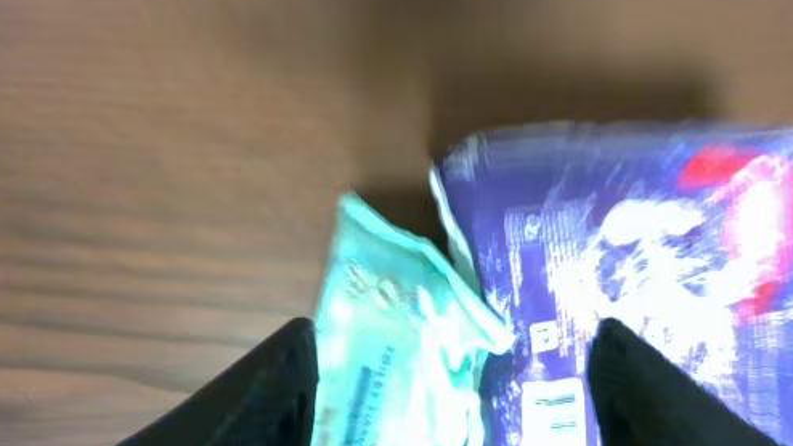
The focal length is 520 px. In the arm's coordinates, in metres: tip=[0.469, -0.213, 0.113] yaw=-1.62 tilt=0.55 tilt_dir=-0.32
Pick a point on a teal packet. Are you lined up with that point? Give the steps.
Teal packet: at (408, 331)
Going straight down, the gripper lands at: (406, 274)
Offset right in the picture ~ 0.001 m
Offset up in the picture ~ -0.018 m
Picture right, in the arm's axes = (cos(yaw), sin(yaw)) = (cos(-1.62), sin(-1.62)) = (-0.049, -0.999)
Picture up, in the arm's axes = (-sin(yaw), cos(yaw)) = (0.999, -0.049)
Move = offset right * picture right + offset up * picture up = 0.001 * (-0.049, -0.999) + (-0.018) * (0.999, -0.049) = (-0.018, 0.000) m
Target = tip + move = (0.469, -0.213) + (-0.018, 0.000) = (0.451, -0.213) m
Length of the move = sqrt((-0.018)**2 + 0.000**2) = 0.018 m
Lined up (within 0.02 m)? 0.018 < 0.02, so yes
